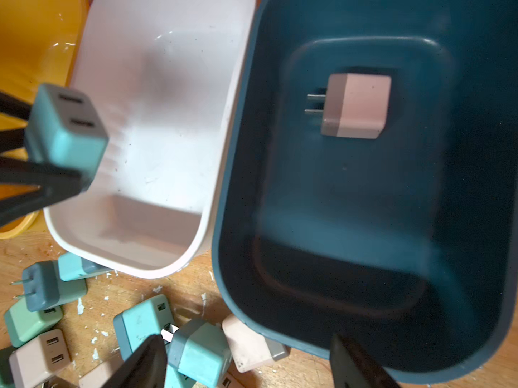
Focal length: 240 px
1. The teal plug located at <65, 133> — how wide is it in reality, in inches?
1.8
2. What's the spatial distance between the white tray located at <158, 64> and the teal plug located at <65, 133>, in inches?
7.6
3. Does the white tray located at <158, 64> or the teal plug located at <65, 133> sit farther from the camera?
white tray
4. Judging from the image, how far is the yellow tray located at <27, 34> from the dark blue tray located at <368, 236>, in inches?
17.7
